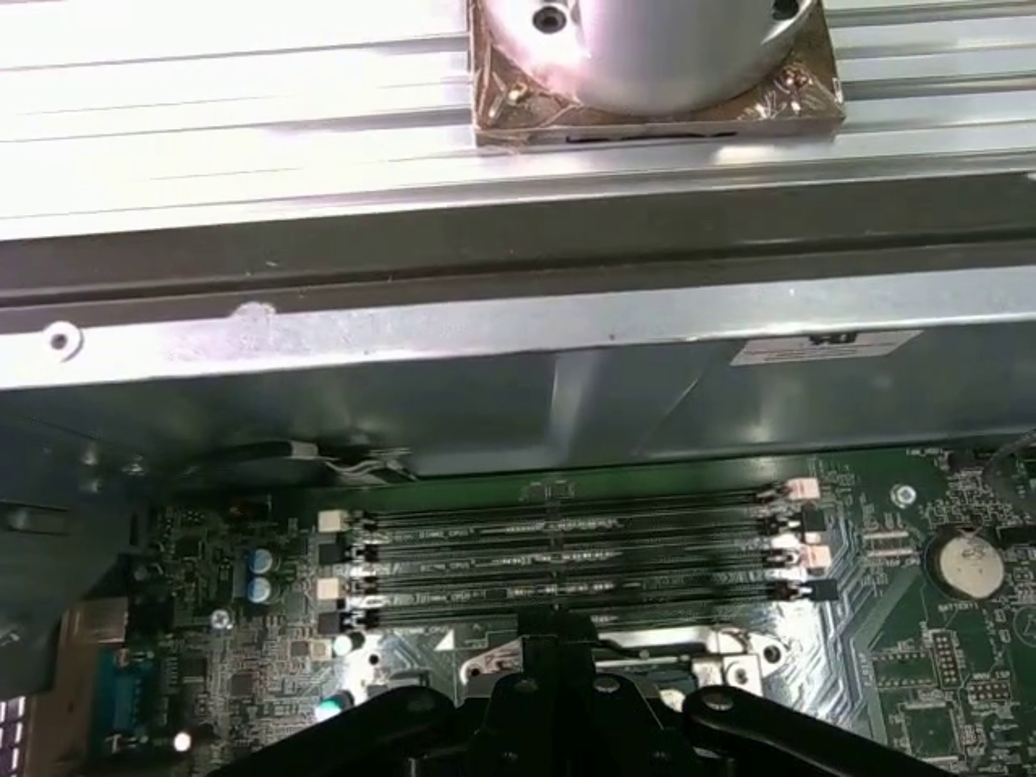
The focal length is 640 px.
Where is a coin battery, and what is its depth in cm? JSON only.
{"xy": [970, 564], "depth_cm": 20.4}
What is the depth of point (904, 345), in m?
0.117
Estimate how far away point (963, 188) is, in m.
0.076
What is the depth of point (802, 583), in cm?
19.9
